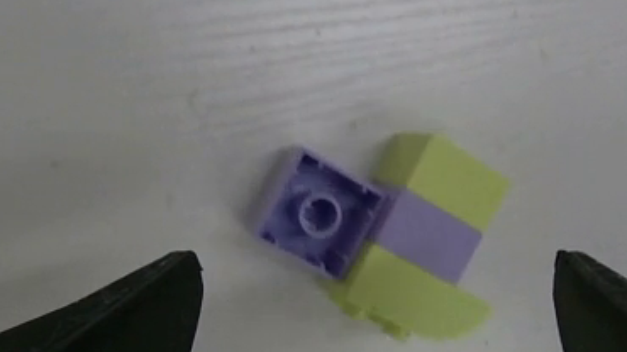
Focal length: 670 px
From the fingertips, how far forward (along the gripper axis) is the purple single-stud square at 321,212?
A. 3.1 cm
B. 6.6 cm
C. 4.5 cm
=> C
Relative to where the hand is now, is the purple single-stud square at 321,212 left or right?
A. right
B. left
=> B
